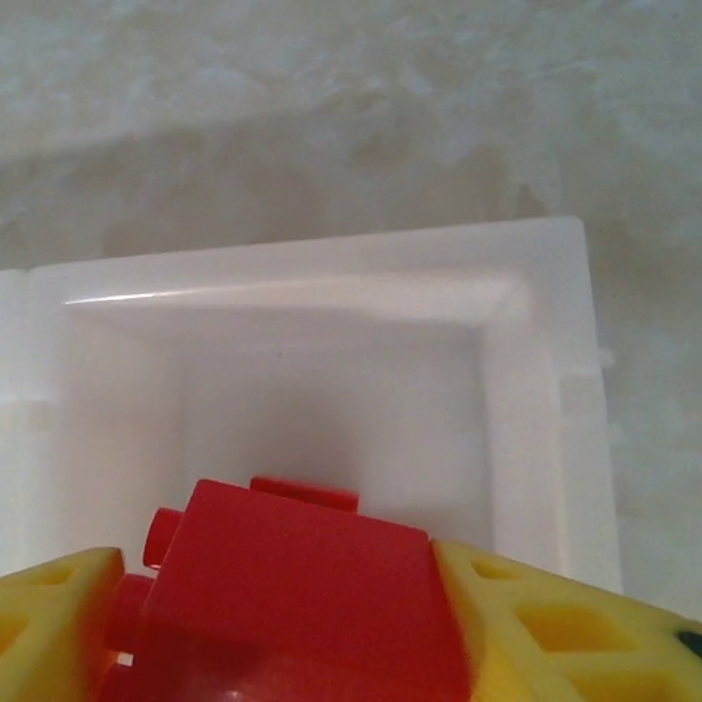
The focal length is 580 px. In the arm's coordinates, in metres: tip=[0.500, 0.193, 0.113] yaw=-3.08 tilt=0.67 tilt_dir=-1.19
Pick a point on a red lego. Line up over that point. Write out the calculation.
Red lego: at (296, 571)
Spot straight below the gripper: (270, 574)
Offset right in the picture ≈ 0.007 m
Offset up in the picture ≈ 0.003 m
Picture right, in the arm's axes = (cos(yaw), sin(yaw)) = (cos(-3.08), sin(-3.08)) = (-0.998, -0.062)
Picture up, in the arm's axes = (-sin(yaw), cos(yaw)) = (0.062, -0.998)
Move = offset right × picture right + offset up × picture up = 0.007 × (-0.998, -0.062) + 0.003 × (0.062, -0.998) = (-0.007, -0.003) m
Goal = tip + move = (0.500, 0.193) + (-0.007, -0.003) = (0.493, 0.190) m
Length of the move = √((-0.007)² + (-0.003)²) = 0.008 m
Lined up before moving (within 0.02 m)? 0.008 < 0.02, so yes
